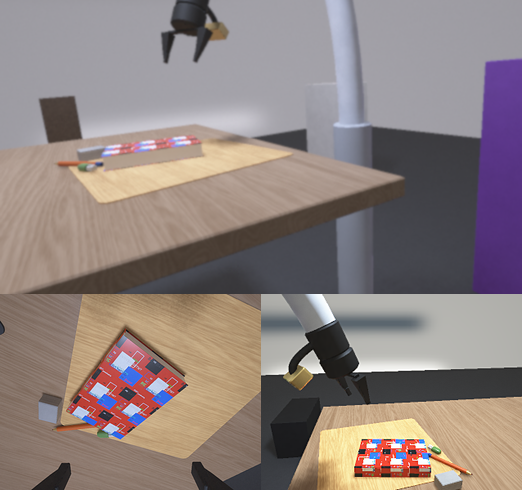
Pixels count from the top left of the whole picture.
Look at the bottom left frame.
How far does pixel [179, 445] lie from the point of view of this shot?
Roughly 404 mm from the viewpoint.
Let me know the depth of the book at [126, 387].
It's about 275 mm away.
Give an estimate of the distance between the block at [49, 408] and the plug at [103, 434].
Looks like 123 mm.
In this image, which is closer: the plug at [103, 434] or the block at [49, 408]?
It's the block.
